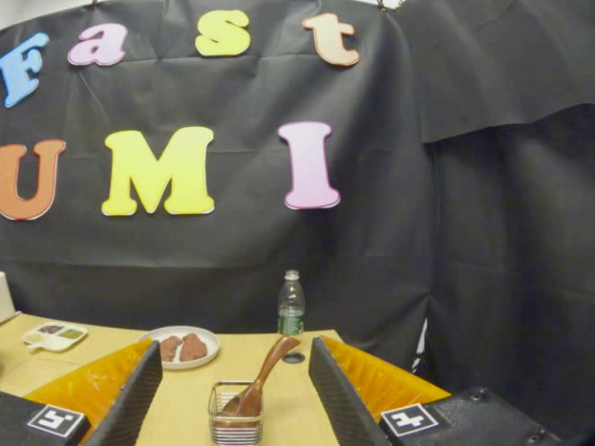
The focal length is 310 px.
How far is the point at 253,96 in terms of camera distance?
0.942 m

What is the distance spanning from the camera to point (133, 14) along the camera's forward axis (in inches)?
32.11

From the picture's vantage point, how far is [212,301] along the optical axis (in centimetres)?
88.3

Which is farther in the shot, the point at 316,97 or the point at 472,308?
the point at 316,97

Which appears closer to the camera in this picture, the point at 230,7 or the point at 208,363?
the point at 208,363

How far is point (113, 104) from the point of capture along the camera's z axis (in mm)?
823

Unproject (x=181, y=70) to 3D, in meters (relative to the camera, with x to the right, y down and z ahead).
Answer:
(-0.373, -0.610, 0.892)

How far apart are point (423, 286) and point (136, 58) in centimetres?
137.0

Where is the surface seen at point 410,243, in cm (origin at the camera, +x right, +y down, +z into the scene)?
(38.5, 7.5, 99.3)

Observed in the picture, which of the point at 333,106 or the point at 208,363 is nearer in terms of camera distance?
the point at 208,363

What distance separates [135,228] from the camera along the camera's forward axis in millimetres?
834

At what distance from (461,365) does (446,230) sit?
1.643ft

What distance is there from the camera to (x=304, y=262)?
94.1 cm

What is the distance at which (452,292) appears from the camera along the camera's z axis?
897 millimetres

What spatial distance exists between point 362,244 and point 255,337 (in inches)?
18.23

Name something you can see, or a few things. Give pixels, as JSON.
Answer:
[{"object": "wire chopstick holder", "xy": [236, 423]}]

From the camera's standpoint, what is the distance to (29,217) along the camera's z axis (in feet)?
2.369

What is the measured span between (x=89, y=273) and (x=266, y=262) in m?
0.564
